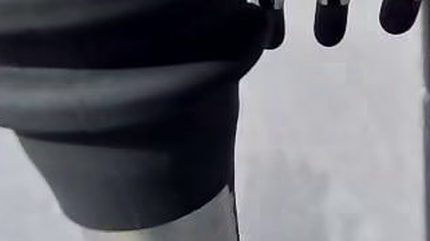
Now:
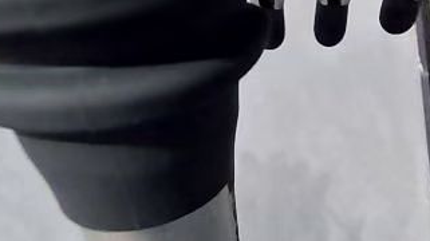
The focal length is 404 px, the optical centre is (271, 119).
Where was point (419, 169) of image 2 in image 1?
[414, 193]
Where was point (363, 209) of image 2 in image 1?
[351, 232]
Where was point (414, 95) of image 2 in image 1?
[415, 119]
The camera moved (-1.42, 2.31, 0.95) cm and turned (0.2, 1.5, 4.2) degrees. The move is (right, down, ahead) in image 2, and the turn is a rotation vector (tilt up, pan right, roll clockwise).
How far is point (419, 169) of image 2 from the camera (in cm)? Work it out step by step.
Match in image 1: (414, 193)
Lens distortion: small
Without the rotation = (414, 193) rotated by (-0.2, -1.5, -4.2) degrees = (407, 184)
Parallax in y = 184 - 169 = 15 px
Pixels from centre = 184 - 119 = 65 px
Depth = (focal length × move down - pixels from centre × move ahead) / parallax = (404 × 2.31 - 65 × 0.95) / 15 = (933.24 - 61.75) / 15 = 871.49 / 15 = 58.1 cm
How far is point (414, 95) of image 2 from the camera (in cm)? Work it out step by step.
Match in image 1: (415, 119)
Lens distortion: small
Without the rotation = (415, 119) rotated by (-0.2, -1.5, -4.2) degrees = (403, 110)
Parallax in y = 110 - 95 = 15 px
Pixels from centre = 110 - 119 = -9 px
Depth = (focal length × move down - pixels from centre × move ahead) / parallax = (404 × 2.31 - (-9) × 0.95) / 15 = (933.24 - (-8.55)) / 15 = 941.79 / 15 = 62.8 cm
